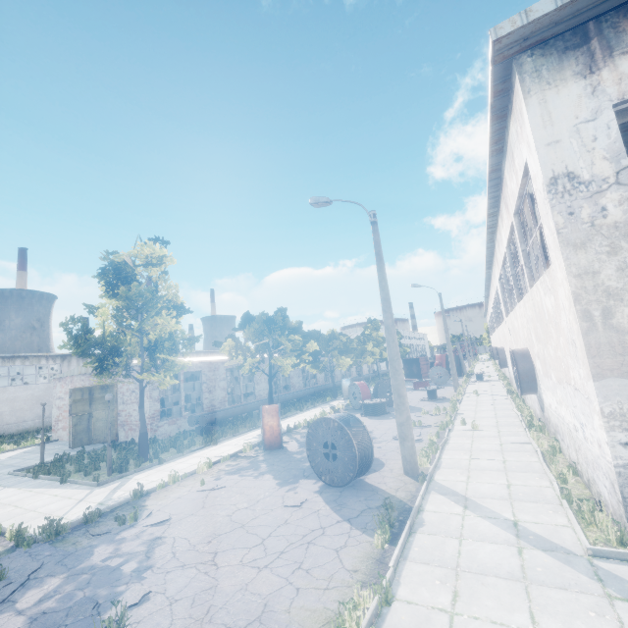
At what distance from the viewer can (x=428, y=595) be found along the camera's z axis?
4.94 meters

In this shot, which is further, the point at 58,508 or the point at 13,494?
the point at 13,494

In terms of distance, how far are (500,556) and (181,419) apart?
69.3ft

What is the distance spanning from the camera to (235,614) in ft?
16.3

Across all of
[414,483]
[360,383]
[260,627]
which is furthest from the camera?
[360,383]

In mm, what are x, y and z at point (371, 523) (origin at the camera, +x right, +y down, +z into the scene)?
(1329, 4850, 7270)

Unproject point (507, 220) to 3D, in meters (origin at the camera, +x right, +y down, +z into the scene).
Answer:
(7.51, -3.63, 12.16)

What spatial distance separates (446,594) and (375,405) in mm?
15867

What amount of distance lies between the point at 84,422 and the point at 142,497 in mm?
13997

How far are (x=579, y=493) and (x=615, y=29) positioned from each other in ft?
32.7

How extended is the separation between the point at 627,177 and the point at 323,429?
30.5ft

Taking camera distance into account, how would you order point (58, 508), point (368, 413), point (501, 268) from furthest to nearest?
point (368, 413)
point (501, 268)
point (58, 508)

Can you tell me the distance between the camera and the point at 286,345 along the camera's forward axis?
22.1 m

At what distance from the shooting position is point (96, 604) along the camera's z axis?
5.53m

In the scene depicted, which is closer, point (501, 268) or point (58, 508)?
point (58, 508)

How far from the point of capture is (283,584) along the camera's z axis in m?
5.55

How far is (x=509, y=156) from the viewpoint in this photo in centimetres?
940

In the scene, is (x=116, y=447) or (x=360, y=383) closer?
(x=116, y=447)

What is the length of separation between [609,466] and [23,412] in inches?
1736

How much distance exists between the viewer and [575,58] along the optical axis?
637 cm

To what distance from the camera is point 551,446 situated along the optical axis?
9938 millimetres

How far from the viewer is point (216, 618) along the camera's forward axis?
16.2 ft

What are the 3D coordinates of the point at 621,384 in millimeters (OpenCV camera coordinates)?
(5503, 1255, 5617)
